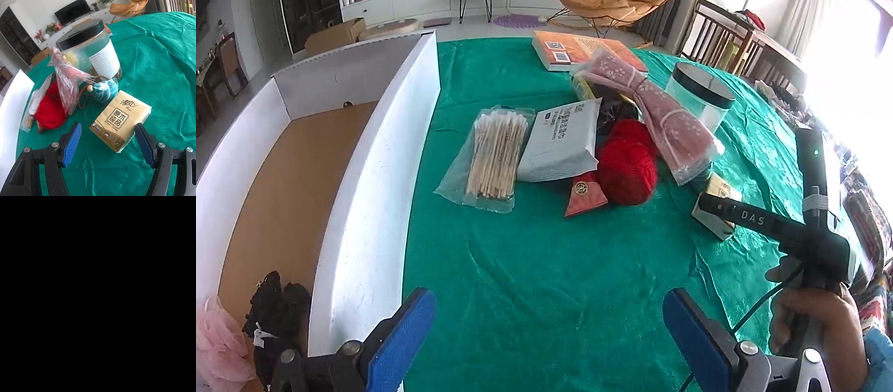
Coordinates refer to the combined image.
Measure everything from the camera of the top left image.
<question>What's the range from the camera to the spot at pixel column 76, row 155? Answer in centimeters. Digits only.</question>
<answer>14.0</answer>
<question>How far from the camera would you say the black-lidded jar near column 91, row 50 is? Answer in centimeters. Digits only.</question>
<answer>12.6</answer>
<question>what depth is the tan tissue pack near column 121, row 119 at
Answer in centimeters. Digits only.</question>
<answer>11.7</answer>
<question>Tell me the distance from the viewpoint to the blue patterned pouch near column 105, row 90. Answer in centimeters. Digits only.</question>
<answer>14.1</answer>
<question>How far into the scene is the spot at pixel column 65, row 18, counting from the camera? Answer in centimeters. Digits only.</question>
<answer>201.5</answer>
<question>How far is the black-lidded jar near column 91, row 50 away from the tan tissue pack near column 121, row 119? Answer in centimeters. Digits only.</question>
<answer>9.5</answer>
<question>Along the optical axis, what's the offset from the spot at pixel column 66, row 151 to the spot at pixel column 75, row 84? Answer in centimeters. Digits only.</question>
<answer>4.9</answer>
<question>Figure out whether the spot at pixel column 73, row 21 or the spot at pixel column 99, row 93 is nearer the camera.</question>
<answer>spot at pixel column 99, row 93</answer>
